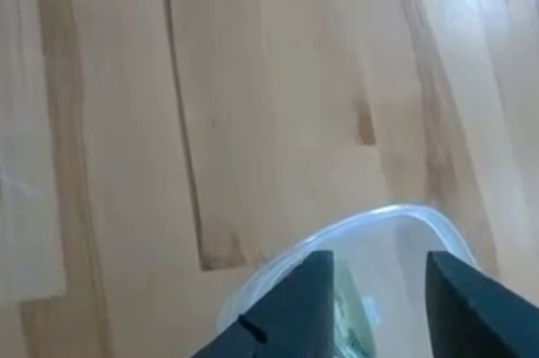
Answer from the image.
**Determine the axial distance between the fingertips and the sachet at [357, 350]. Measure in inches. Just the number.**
3.4

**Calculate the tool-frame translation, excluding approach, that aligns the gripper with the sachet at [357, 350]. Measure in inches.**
0.1 left, 3.2 down

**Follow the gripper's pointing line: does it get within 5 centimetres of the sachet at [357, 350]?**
Nope

